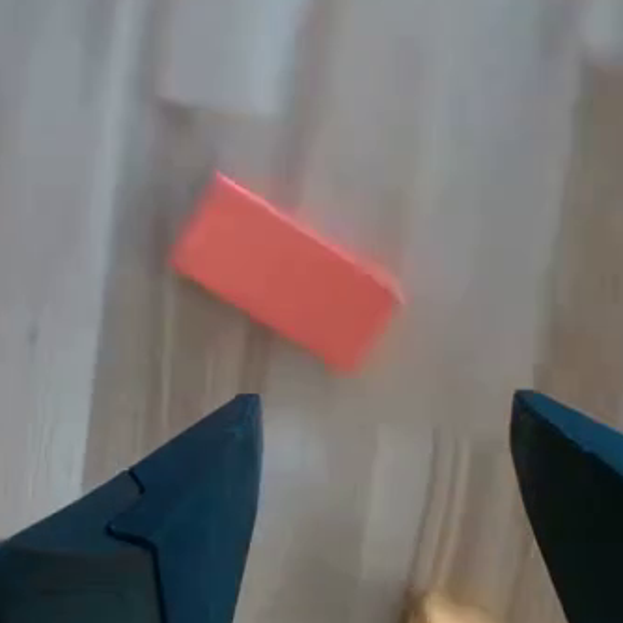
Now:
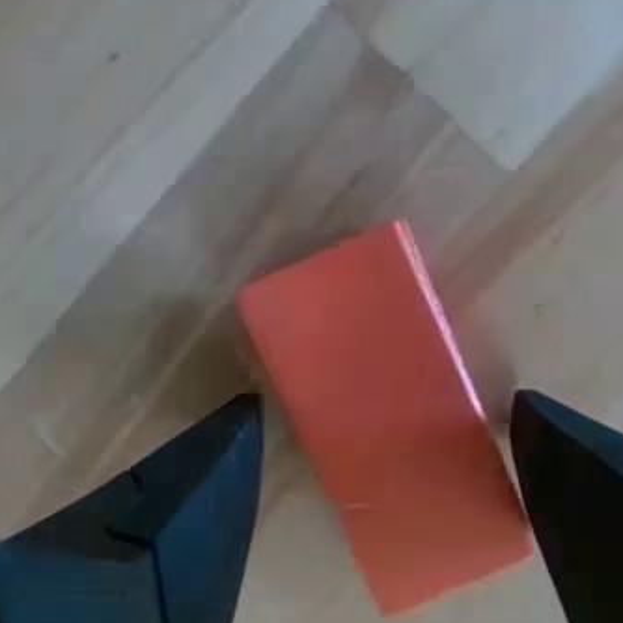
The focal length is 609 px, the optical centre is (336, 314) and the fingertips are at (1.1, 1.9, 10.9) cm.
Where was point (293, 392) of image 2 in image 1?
[240, 292]
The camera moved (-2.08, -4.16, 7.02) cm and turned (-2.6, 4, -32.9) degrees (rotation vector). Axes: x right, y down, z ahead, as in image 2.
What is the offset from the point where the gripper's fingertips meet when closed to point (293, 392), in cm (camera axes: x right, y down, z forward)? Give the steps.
Match in image 1: (240, 292)
Lens distortion: small
Corrected for the turn = (240, 292) rotated by (2.6, -4, 32.9) degrees = (233, 204)
Parallax in y = 204 − 392 = -188 px
Pixels from centre = 204 − 314 = -110 px
Depth = (focal length × move down − pixels from centre × move ahead) ÷ parallax = (609 × (-4.16) − (-110) × 7.02) ÷ (-188) = (-2533.44 − (-772.2)) ÷ (-188) = -1761.24 ÷ (-188) = 9.4 cm
Right of the camera = (x − centre x) × depth ÷ focal length = (293 − 336) × 9.4 ÷ 609 = -0.7 cm
Down from the camera = (y − centre y) × depth ÷ focal length = (392 − 314) × 9.4 ÷ 609 = 1.2 cm
From the fingertips = (right, down, depth) − fingertips = (-0.7, 1.2, 9.4) − (1.1, 1.9, 10.9) = (-1.8, -0.7, -1.5) cm
If I closed now, would that point be between the fingertips? maybe
